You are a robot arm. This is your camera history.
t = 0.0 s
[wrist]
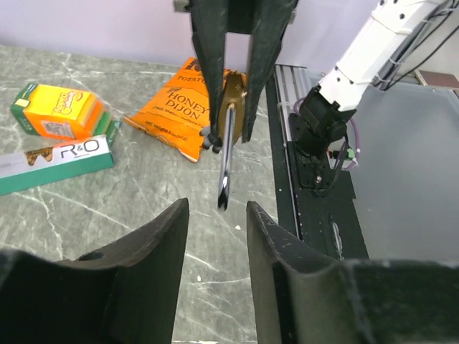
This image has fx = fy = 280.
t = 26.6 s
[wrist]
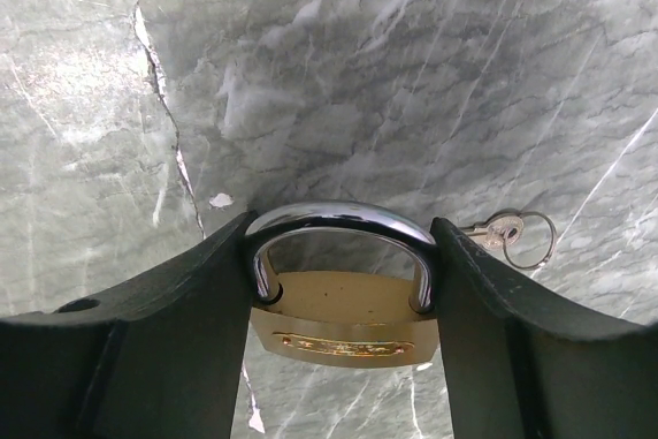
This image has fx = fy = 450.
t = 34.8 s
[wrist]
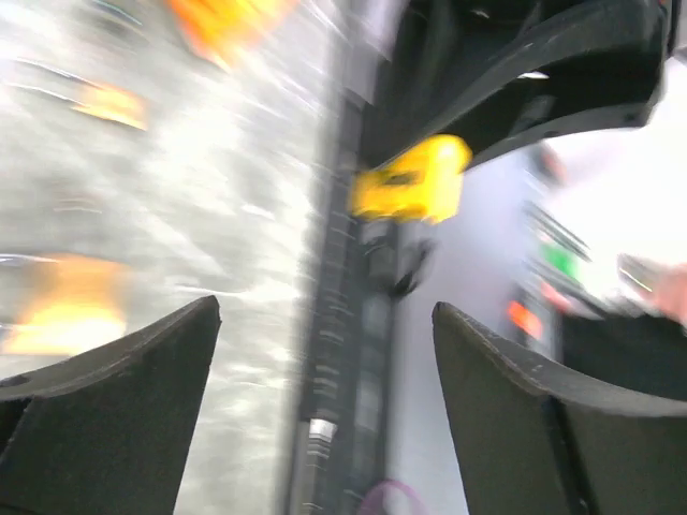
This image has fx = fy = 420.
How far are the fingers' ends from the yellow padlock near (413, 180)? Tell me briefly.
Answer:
approx 8.5 centimetres
